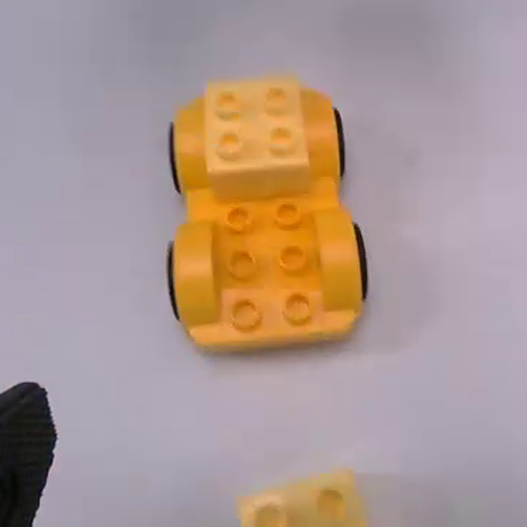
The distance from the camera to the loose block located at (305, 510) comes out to 5.7 in.
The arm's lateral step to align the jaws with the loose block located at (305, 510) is 0.1 in to the left.
